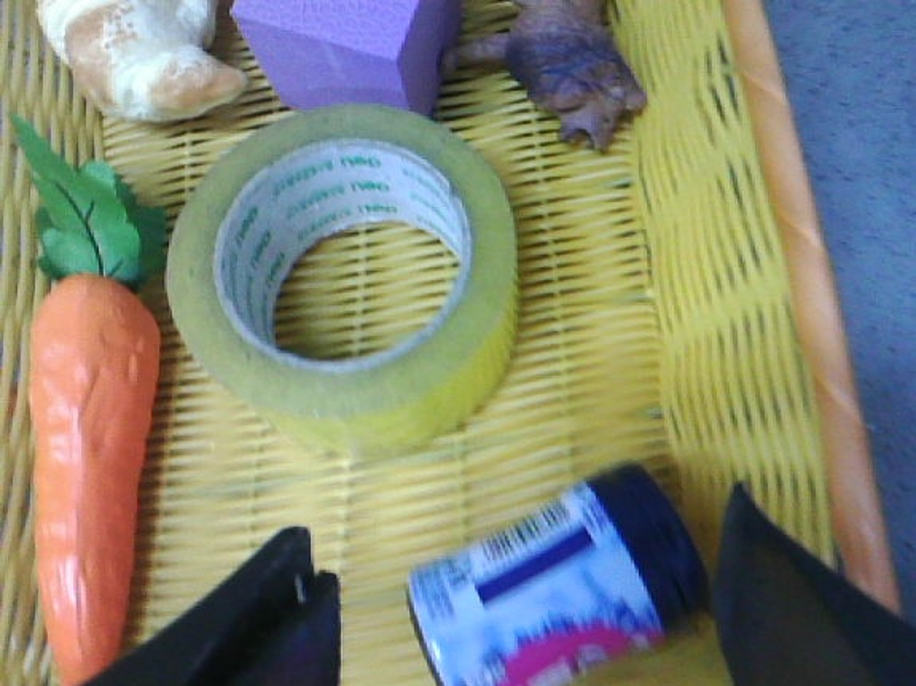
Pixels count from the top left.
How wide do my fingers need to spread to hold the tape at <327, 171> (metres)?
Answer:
Around 0.119 metres.
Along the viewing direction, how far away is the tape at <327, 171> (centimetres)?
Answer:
Around 27.4 centimetres.
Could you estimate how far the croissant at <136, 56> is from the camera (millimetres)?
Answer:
Around 290 millimetres.
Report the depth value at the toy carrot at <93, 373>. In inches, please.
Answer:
Around 10.3 inches.
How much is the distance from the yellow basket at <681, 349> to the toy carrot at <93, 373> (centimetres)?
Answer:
Around 19.8 centimetres.
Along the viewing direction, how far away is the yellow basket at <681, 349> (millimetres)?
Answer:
Around 272 millimetres.
